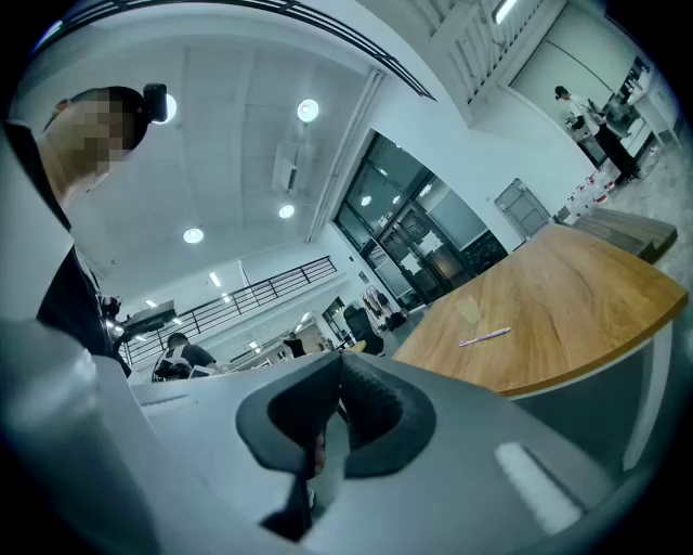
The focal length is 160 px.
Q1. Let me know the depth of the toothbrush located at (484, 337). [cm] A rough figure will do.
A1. In this image, the depth of the toothbrush located at (484, 337) is roughly 38 cm.

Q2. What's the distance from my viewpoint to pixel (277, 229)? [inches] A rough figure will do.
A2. The estimated depth of pixel (277, 229) from the camera is 196 in.

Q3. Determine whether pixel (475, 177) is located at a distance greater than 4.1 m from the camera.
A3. No.

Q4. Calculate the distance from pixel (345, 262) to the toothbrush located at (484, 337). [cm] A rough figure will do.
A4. From pixel (345, 262) to the toothbrush located at (484, 337) it is 485 cm.

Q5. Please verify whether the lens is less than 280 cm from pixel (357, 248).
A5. No.

